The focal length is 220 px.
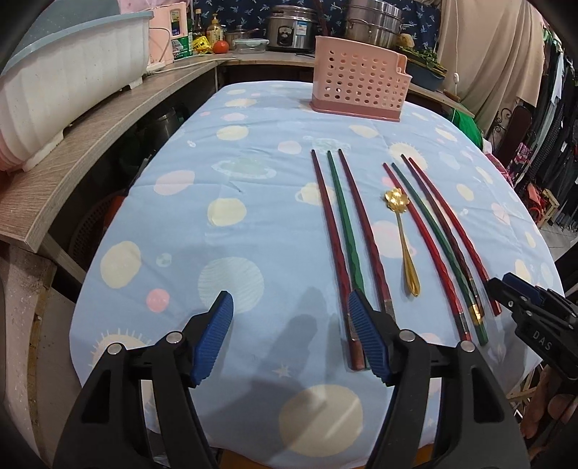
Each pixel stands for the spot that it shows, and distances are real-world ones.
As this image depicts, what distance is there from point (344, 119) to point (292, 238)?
0.275 metres

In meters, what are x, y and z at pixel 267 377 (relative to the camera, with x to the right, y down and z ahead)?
(-0.013, 0.088, 0.115)

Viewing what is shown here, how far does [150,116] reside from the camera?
464mm

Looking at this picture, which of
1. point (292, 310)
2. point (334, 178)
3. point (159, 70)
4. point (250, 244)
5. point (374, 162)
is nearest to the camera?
point (292, 310)

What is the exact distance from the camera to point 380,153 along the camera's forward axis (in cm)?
27.9

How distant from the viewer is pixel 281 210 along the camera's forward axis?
200mm

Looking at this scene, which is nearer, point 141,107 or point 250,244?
point 250,244

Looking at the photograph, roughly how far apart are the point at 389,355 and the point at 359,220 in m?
0.146

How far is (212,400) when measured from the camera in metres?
0.102

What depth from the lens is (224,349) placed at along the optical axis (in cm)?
12.4

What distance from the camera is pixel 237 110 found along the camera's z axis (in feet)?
1.128

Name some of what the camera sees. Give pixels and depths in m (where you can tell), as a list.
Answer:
- white tub (65, 79)
- gold spoon (401, 231): 0.194 m
- blue spotted tablecloth (216, 180): 0.221 m
- rice cooker (289, 26)
- wooden shelf (72, 162)
- pink perforated basket (359, 86): 0.321 m

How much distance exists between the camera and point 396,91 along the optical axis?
1.066 feet

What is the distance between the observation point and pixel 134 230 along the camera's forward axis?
0.574ft

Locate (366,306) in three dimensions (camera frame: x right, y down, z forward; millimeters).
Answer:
(37, 35, 97)

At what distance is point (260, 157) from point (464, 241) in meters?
0.255

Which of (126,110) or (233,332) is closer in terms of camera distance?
(233,332)

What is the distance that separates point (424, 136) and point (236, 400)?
18.90 inches
